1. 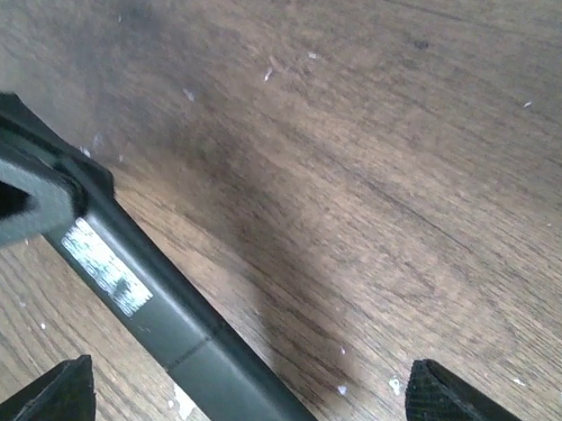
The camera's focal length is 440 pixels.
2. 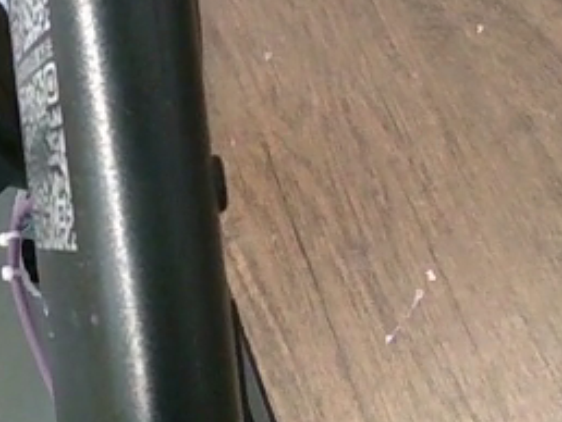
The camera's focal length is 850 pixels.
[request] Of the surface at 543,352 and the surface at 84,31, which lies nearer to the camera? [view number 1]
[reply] the surface at 543,352
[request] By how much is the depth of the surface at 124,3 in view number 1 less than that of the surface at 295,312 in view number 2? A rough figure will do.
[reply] 9 centimetres
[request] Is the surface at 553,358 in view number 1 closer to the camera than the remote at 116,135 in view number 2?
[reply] nope
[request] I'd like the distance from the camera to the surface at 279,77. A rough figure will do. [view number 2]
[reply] 40 centimetres
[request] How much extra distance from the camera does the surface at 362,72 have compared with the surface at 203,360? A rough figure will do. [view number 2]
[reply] 29 centimetres
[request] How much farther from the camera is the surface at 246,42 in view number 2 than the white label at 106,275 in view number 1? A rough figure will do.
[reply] 25 centimetres
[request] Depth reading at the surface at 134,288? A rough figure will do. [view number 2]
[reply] 7 centimetres
